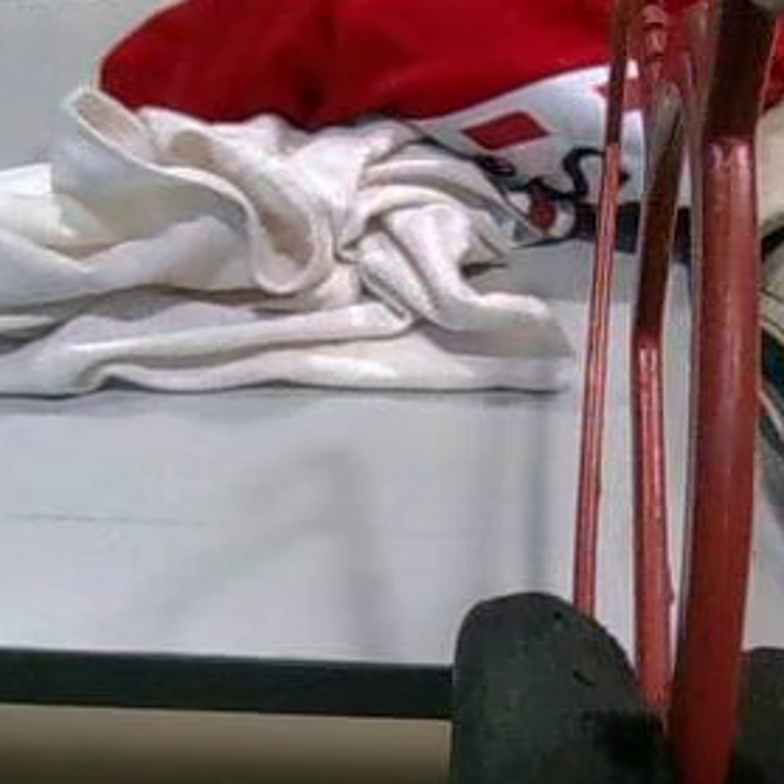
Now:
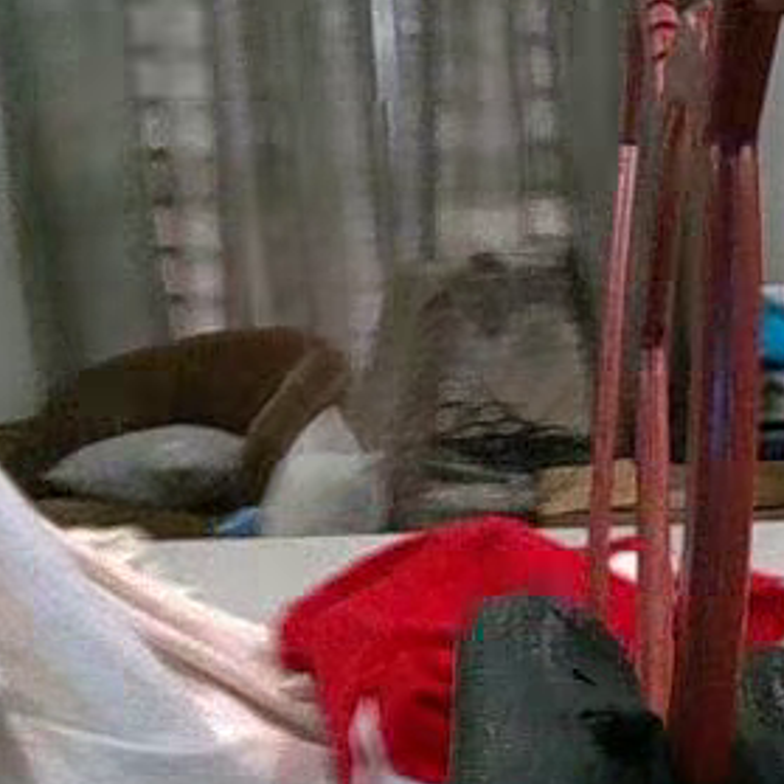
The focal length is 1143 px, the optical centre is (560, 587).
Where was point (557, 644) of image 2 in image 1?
on the gripper
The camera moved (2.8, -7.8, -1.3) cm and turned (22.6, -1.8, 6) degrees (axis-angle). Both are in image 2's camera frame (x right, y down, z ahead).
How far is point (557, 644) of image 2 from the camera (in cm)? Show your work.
Same point in image 1: it moves with the camera, so can't triangulate
Depth ~ 8.3 cm
